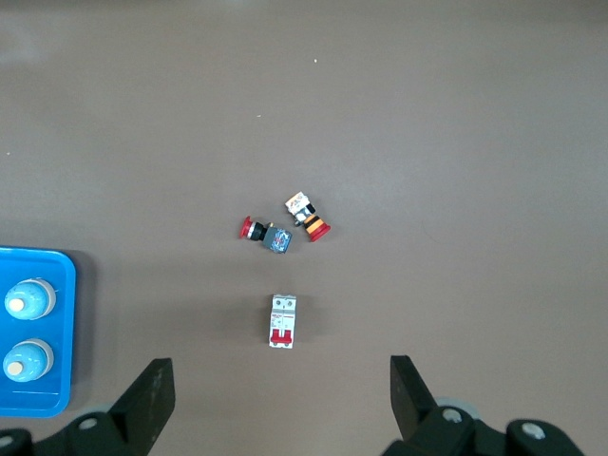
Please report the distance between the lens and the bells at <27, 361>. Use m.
about 0.56m
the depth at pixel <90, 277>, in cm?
about 60cm
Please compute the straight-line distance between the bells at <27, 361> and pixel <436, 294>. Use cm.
about 65cm
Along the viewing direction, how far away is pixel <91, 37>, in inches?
about 23in
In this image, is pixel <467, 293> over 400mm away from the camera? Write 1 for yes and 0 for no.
1
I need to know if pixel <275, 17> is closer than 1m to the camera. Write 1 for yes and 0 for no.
1
